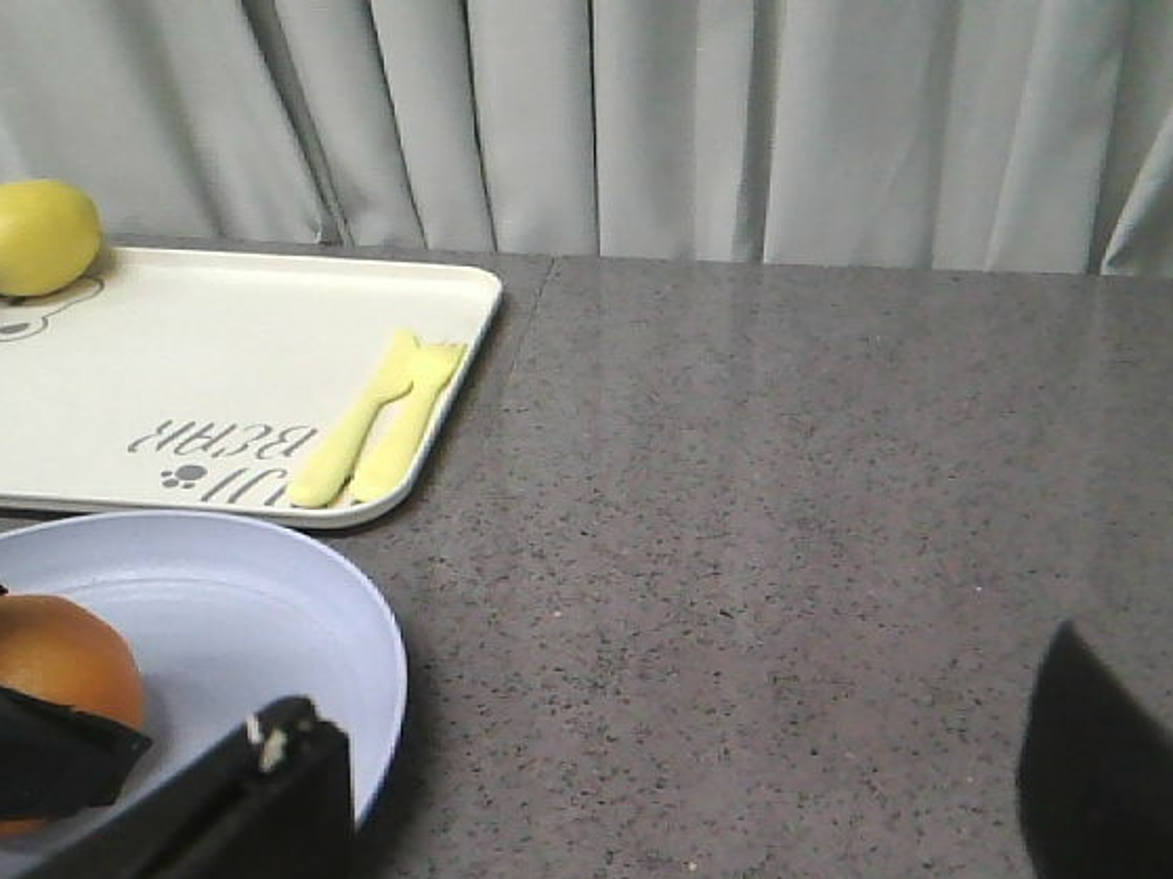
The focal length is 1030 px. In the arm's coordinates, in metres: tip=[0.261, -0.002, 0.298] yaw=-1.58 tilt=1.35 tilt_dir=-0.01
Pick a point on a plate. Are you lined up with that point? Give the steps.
Plate: at (246, 609)
Going straight down, the gripper lands: below the image
Offset right in the image ≈ -0.162 m
Offset up in the image ≈ 0.222 m
Image right, in the arm's axes = (cos(yaw), sin(yaw)) = (cos(-1.58), sin(-1.58)) = (-0.009, -1.000)
Image up, in the arm's axes = (-sin(yaw), cos(yaw)) = (1.000, -0.009)
Move = offset right × image right + offset up × image up = -0.162 × (-0.009, -1.000) + 0.222 × (1.000, -0.009) = (0.223, 0.160) m
Goal = tip + move = (0.261, -0.002) + (0.223, 0.160) = (0.484, 0.158) m
Length of the move = √(0.223² + 0.160²) = 0.274 m
Lined up (within 0.02 m)? 0.274 ≥ 0.02, so no
